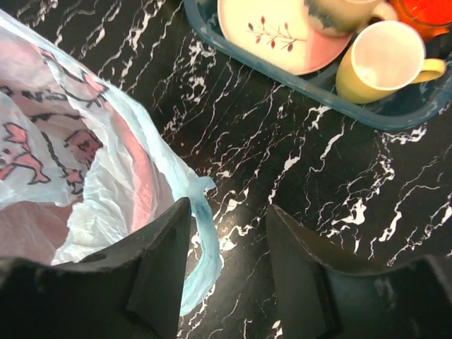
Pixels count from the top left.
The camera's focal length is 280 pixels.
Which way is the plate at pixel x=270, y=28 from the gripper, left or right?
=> right
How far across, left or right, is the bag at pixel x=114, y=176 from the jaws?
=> left by 0.088 metres
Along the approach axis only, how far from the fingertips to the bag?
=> about 0.056 metres
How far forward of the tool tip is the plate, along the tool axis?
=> about 0.351 metres
